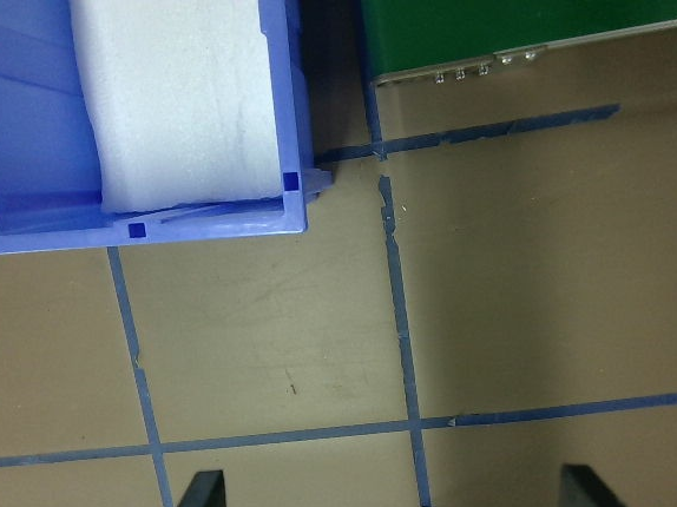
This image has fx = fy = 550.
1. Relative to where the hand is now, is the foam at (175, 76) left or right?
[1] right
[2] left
[2] left
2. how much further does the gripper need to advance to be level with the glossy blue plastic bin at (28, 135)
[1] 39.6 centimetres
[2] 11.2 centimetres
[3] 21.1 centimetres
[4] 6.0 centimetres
[3] 21.1 centimetres
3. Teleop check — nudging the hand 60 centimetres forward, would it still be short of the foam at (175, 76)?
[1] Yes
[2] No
[2] No
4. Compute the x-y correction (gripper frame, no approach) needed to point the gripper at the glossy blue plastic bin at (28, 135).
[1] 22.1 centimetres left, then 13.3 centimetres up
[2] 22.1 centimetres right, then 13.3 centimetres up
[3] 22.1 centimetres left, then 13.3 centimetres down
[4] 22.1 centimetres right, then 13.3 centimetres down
[1] 22.1 centimetres left, then 13.3 centimetres up
